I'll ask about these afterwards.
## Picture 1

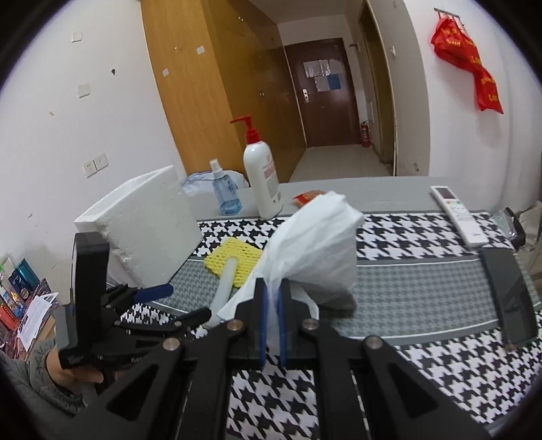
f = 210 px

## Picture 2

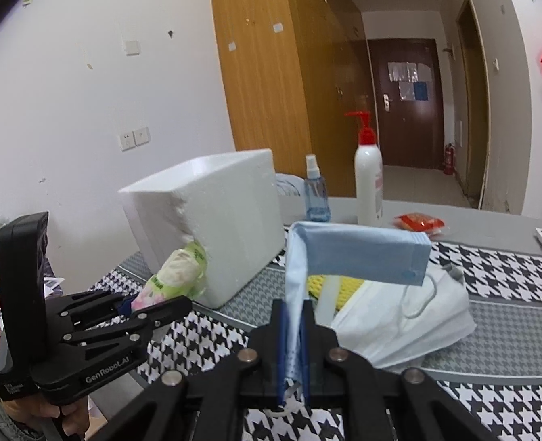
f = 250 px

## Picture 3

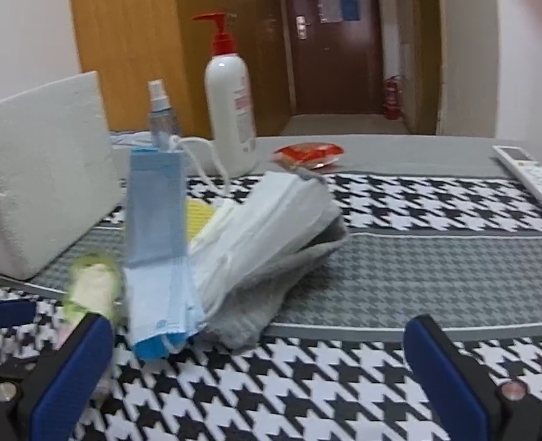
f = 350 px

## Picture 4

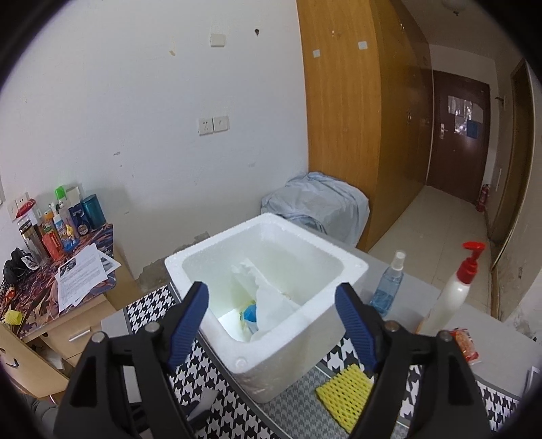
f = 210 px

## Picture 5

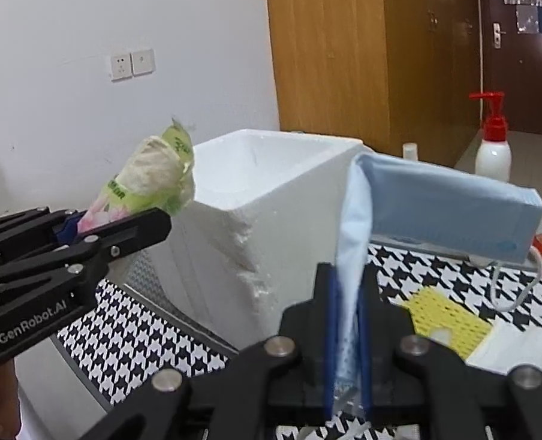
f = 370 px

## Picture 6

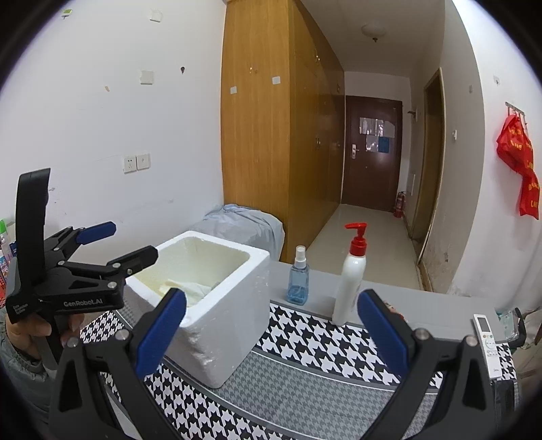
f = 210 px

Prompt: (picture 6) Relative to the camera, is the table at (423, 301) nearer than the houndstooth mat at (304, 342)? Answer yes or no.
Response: No

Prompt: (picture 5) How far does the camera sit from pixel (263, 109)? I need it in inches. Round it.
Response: About 67 inches

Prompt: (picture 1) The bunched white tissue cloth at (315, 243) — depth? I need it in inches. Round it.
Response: About 5 inches

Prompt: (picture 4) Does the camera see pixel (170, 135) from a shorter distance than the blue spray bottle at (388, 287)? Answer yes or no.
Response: No

